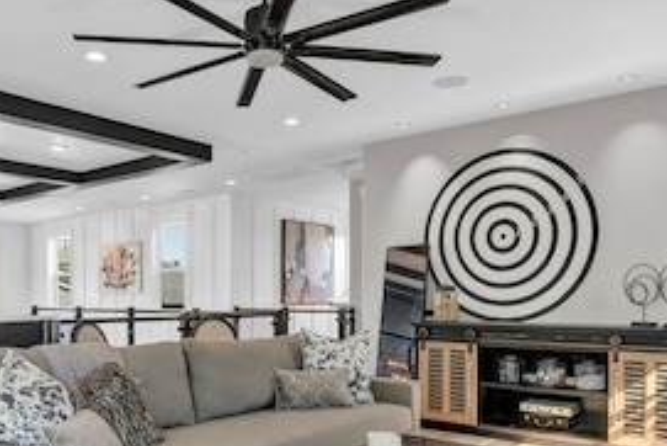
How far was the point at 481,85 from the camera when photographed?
5047 mm

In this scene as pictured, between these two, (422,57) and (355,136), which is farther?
(355,136)

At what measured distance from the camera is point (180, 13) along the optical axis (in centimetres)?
357

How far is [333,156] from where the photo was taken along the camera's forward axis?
7218mm

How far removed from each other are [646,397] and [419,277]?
82.7 inches

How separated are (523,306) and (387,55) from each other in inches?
133

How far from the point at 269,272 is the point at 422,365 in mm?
3580

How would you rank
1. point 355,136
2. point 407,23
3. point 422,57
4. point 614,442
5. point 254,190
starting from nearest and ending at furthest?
point 422,57 → point 407,23 → point 614,442 → point 355,136 → point 254,190

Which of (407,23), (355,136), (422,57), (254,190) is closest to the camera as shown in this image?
(422,57)

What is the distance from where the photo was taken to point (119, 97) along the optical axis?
4.96m

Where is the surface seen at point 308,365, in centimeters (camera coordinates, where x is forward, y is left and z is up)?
(415, 17, -91)

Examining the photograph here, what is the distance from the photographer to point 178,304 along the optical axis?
8.90 metres

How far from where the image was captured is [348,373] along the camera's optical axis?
411cm

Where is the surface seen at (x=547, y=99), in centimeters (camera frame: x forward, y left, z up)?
(553, -160, 91)

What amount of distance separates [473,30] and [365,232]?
292 centimetres

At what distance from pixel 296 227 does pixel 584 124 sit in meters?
4.61

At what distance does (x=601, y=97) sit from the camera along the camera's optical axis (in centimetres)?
555

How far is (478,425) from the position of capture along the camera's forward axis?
5492mm

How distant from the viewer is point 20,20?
3580mm

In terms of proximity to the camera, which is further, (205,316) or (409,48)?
(205,316)

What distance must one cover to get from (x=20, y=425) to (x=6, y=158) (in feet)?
17.4

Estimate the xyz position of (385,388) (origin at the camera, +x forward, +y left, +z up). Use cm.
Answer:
(430, -32, -108)
